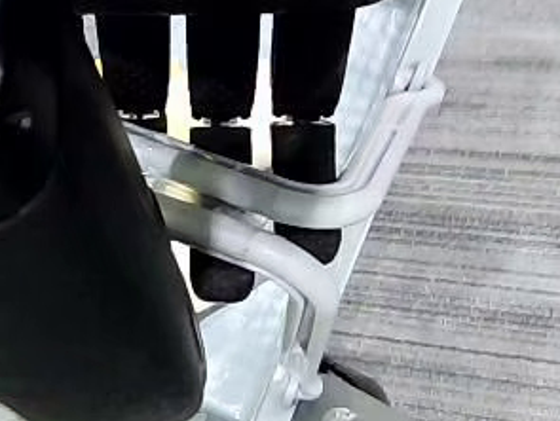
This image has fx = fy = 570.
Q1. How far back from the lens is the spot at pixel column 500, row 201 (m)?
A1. 0.608 meters

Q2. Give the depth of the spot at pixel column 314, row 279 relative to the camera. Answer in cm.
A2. 11.3 centimeters

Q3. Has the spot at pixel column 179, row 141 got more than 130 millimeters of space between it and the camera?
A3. No

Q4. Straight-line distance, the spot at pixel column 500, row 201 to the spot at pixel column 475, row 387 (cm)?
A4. 18.0 centimeters

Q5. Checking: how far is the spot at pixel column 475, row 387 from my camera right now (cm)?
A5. 58.6 centimeters

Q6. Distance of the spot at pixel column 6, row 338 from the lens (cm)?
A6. 5.9 centimeters

